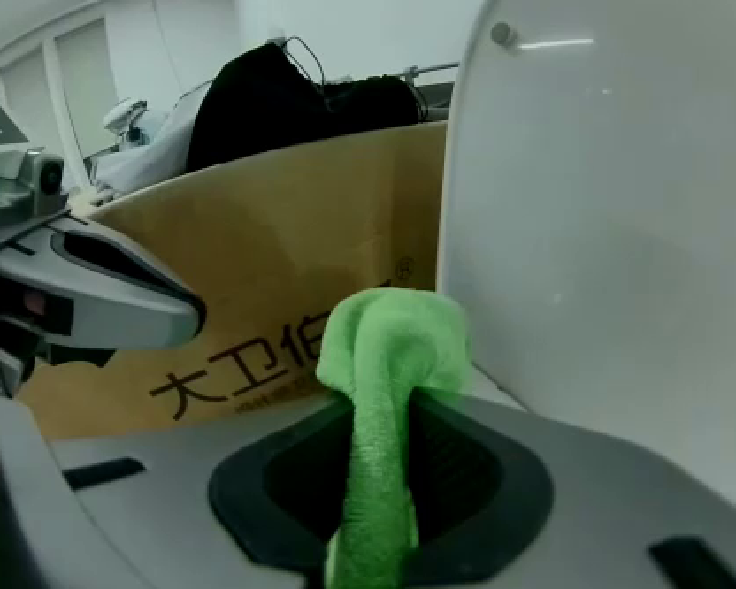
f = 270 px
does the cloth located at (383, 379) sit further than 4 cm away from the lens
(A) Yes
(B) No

(A)

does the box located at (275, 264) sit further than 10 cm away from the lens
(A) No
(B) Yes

(B)

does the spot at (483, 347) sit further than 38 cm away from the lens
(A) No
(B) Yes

(A)

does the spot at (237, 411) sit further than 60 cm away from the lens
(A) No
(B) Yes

(A)

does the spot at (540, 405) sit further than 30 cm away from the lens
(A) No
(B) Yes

(A)

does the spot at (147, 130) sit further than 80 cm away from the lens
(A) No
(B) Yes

(B)

